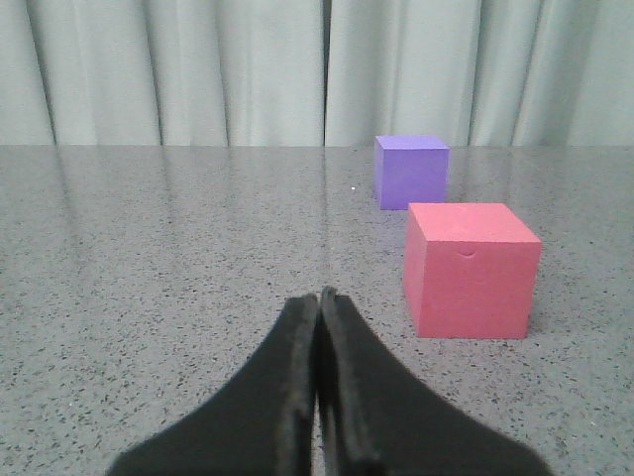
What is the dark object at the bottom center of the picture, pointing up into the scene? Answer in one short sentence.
It appears to be the dark gripper of the robot or hand-held device.
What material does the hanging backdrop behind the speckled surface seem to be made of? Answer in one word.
Fabric
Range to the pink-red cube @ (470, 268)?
10.2 in.
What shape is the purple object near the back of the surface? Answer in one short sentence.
It is shaped like a cube.
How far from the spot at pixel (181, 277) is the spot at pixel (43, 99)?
20.1 in.
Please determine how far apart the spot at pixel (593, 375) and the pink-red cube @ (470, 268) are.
3.1 in.
